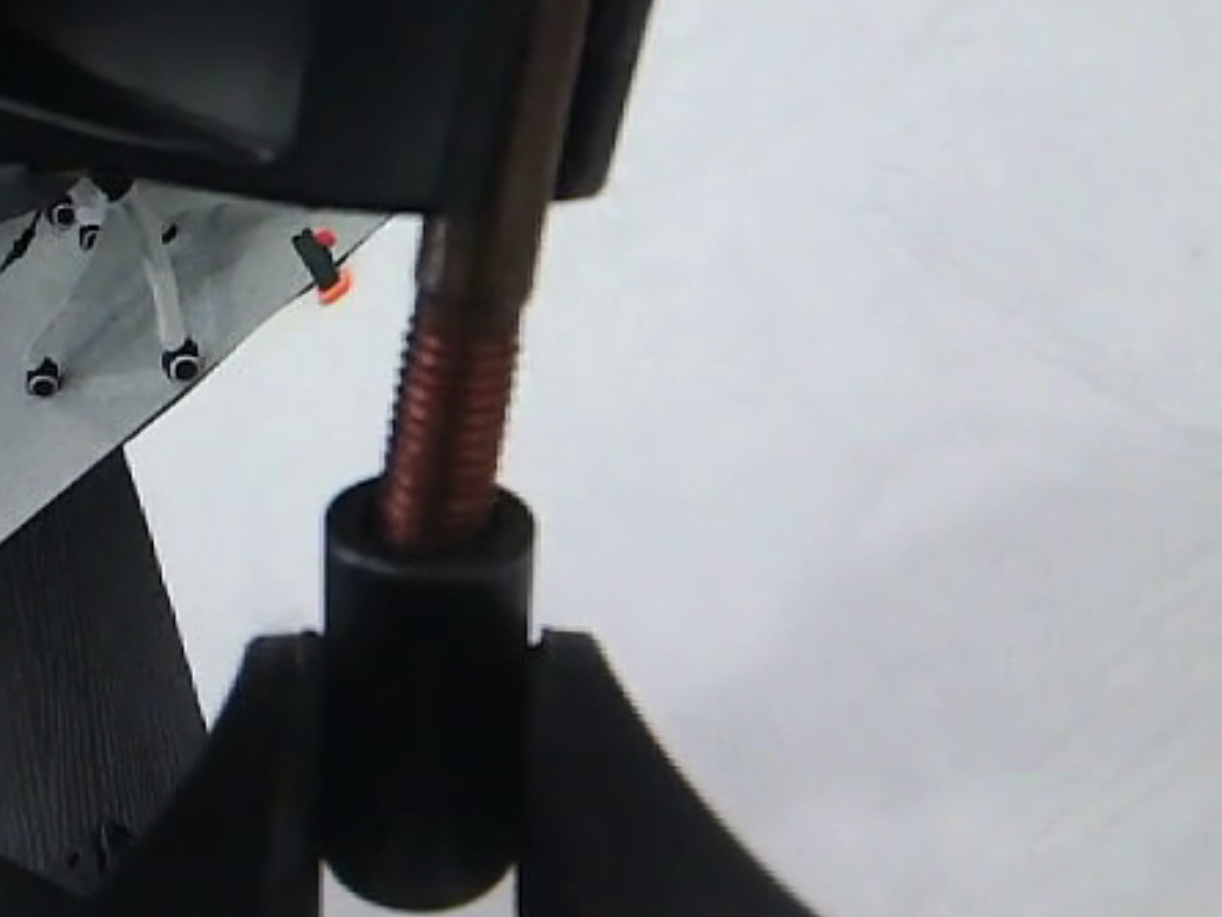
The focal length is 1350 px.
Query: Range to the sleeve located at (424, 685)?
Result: 10.3 centimeters
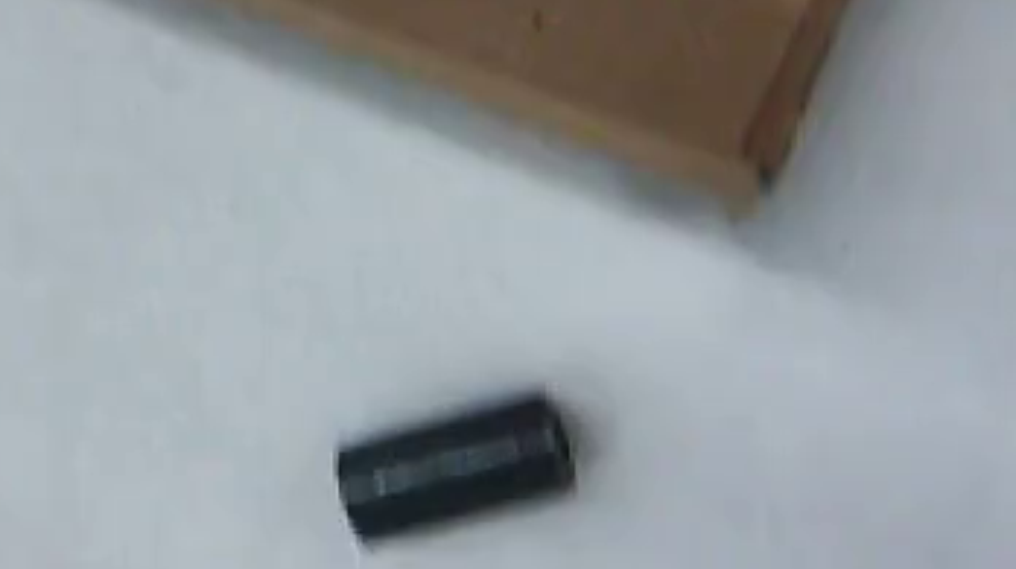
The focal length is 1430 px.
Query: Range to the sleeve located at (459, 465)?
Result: 22.4 centimeters
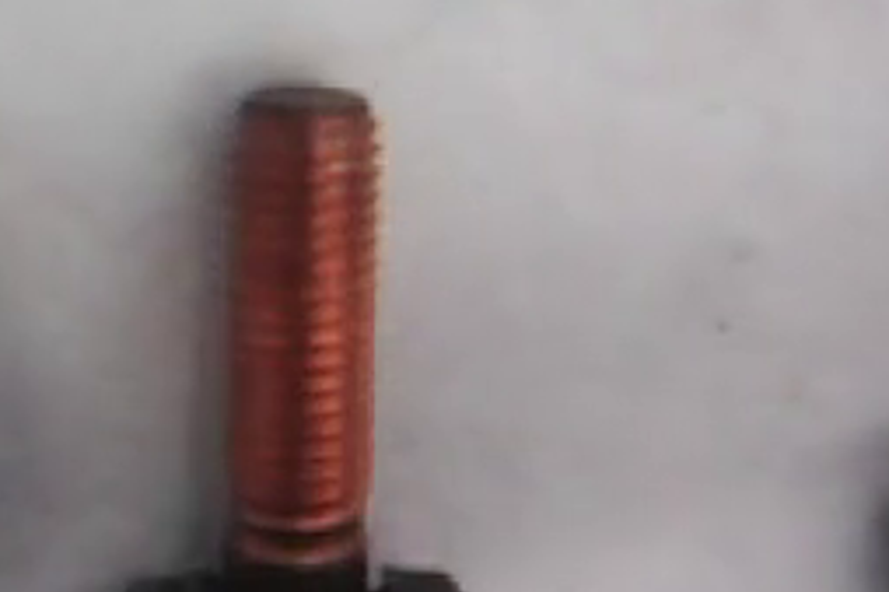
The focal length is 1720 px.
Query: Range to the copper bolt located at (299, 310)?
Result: 10.7 centimeters
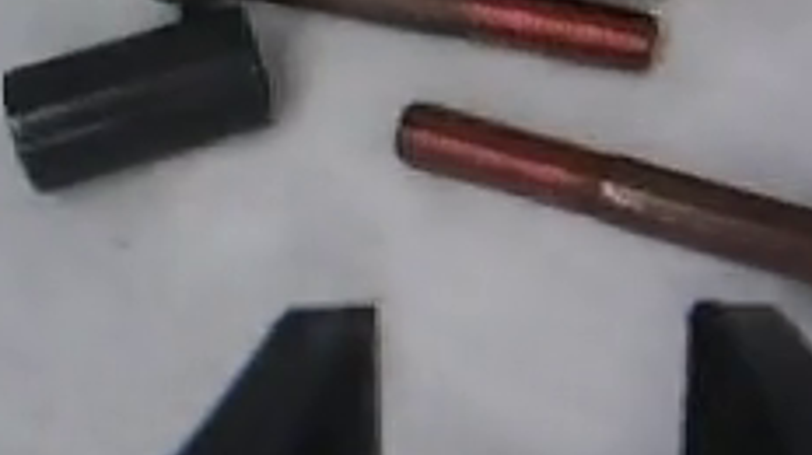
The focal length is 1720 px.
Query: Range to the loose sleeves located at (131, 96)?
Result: 23.0 centimeters
